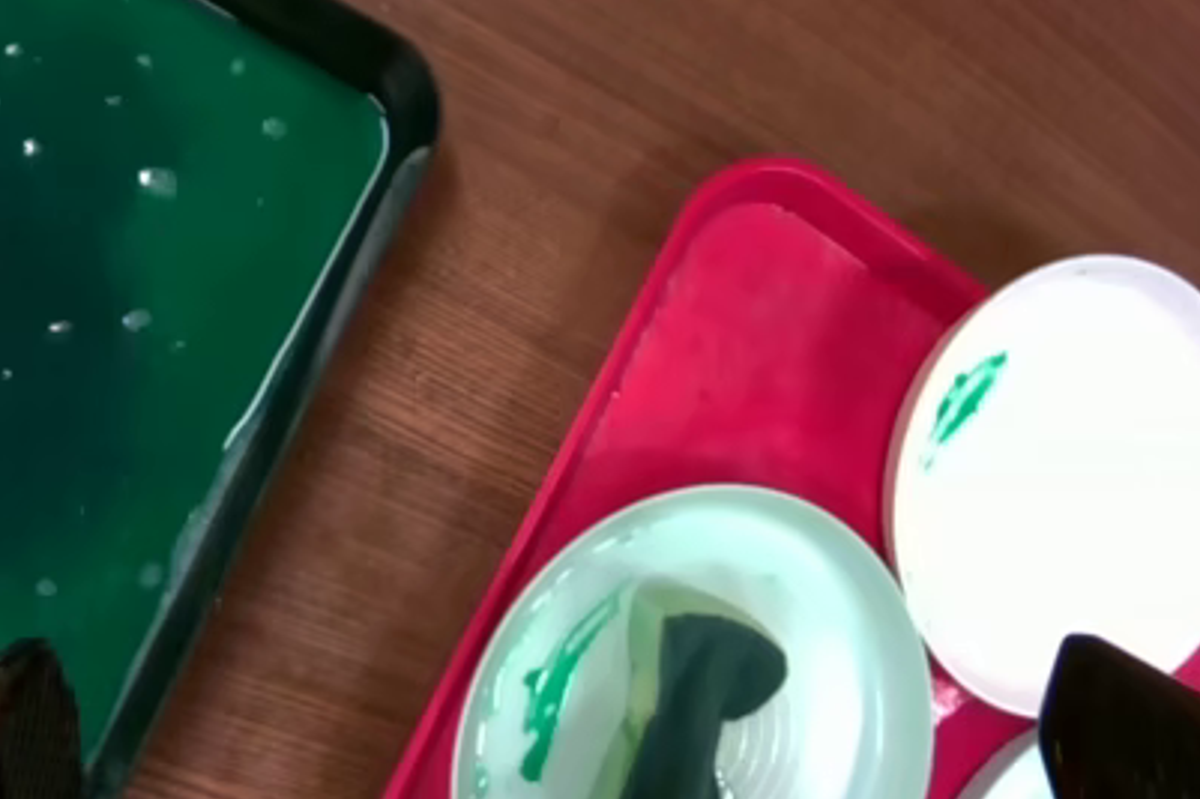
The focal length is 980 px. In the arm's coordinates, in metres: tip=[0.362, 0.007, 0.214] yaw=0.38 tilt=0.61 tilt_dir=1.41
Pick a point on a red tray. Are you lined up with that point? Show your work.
Red tray: at (794, 309)
Where the gripper would land if lowered vertically: (315, 488)
Gap right in the picture ≈ 0.175 m
Gap up in the picture ≈ 0.065 m
Picture right, in the arm's axes = (cos(yaw), sin(yaw)) = (cos(0.38), sin(0.38)) = (0.929, 0.371)
Picture up, in the arm's axes = (-sin(yaw), cos(yaw)) = (-0.371, 0.929)
Move = gap right × picture right + gap up × picture up = 0.175 × (0.929, 0.371) + 0.065 × (-0.371, 0.929) = (0.138, 0.125) m
Target = tip + move = (0.362, 0.007) + (0.138, 0.125) = (0.500, 0.132) m
Length of the move = √(0.138² + 0.125²) = 0.186 m
Lined up (within 0.02 m)? 0.186 ≥ 0.02, so no
